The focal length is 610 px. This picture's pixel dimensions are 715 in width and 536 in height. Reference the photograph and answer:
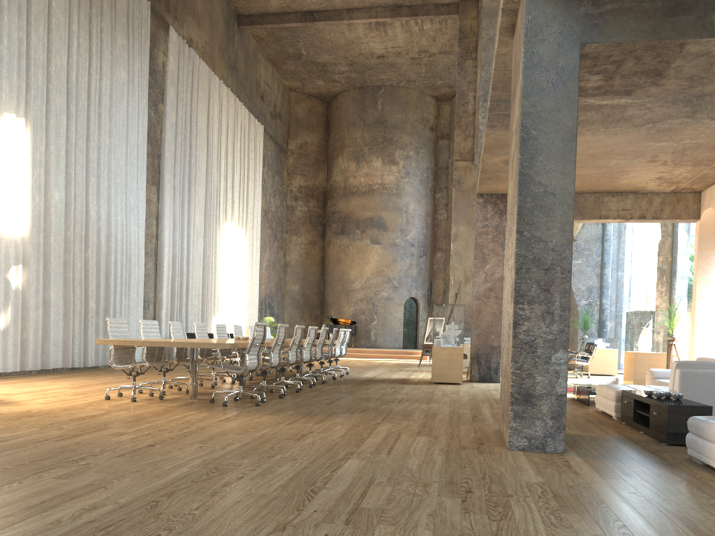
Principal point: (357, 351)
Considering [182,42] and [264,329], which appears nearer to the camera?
[264,329]

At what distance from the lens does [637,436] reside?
19.5ft

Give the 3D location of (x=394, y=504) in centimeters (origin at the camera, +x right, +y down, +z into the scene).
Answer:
(20, 82, 329)

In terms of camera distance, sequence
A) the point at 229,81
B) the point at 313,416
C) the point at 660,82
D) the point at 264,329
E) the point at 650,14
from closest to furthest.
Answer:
the point at 650,14 < the point at 660,82 < the point at 313,416 < the point at 264,329 < the point at 229,81

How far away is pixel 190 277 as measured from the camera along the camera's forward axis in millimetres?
17222

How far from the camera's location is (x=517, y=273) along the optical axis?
4.97m

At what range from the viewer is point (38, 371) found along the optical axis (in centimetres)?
1145

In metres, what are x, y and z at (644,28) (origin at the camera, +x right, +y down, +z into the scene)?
(2.24, -2.51, 4.78)

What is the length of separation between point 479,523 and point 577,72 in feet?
12.3

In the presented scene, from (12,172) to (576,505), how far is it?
1063 centimetres

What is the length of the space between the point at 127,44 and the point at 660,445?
45.1 ft

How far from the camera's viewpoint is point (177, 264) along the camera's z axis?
53.8ft

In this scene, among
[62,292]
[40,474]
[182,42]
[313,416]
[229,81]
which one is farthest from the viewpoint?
[229,81]

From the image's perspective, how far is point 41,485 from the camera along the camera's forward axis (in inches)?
136

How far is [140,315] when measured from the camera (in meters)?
14.8

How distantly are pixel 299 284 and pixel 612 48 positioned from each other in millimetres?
23149

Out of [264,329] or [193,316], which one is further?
[193,316]

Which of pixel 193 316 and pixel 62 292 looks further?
pixel 193 316

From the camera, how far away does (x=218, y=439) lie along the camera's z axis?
510 cm

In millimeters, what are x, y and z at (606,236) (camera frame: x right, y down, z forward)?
(11054, -5096, 27249)

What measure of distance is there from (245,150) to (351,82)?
7.37 meters

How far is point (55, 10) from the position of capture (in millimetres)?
11304

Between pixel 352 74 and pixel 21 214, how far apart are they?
17999mm
